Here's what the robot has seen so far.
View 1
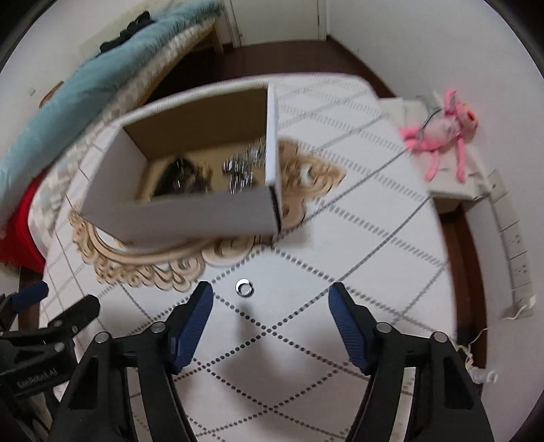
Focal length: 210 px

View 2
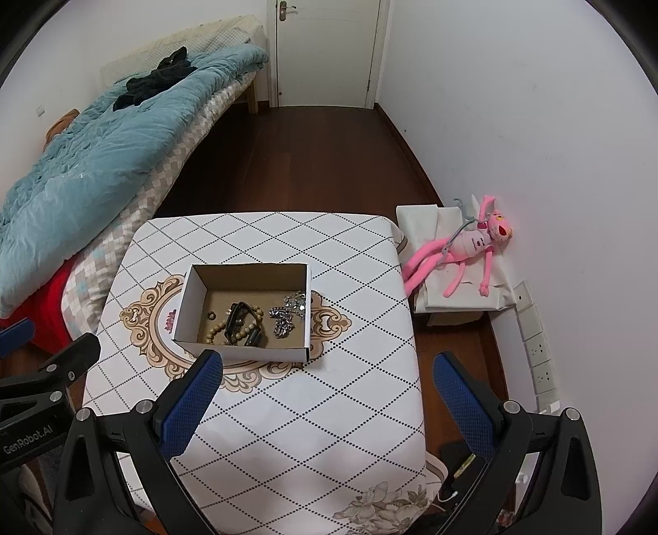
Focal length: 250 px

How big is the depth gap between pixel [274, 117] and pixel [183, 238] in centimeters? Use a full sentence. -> Taking pixel [183, 238] as the reference, pixel [274, 117] is farther away by 127.3 centimeters.
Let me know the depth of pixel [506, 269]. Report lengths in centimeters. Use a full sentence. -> In this image, the depth of pixel [506, 269] is roughly 68.2 centimeters.
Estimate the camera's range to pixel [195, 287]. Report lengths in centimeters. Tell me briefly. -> The camera sees pixel [195, 287] at a depth of 34.2 centimeters.
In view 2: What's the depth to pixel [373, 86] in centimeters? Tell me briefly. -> The range from the camera to pixel [373, 86] is 171.6 centimeters.
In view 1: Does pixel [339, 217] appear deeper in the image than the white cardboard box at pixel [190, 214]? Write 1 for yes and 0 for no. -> 1
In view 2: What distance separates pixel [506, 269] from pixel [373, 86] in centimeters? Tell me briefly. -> Straight-line distance, pixel [506, 269] to pixel [373, 86]: 195.7 centimeters.
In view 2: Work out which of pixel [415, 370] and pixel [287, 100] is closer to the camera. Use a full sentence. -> In the depth comparison of pixel [415, 370] and pixel [287, 100], the closer one is pixel [415, 370].
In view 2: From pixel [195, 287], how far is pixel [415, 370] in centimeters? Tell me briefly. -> From pixel [195, 287] to pixel [415, 370] it is 35.0 centimeters.
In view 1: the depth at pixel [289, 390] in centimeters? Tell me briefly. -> The camera is separated from pixel [289, 390] by 12.3 centimeters.
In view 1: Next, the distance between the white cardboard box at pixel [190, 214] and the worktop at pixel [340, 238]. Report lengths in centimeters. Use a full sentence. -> Going straight from the white cardboard box at pixel [190, 214] to the worktop at pixel [340, 238] covers 11.7 centimeters.
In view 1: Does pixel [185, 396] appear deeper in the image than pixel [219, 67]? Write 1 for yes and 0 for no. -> 0
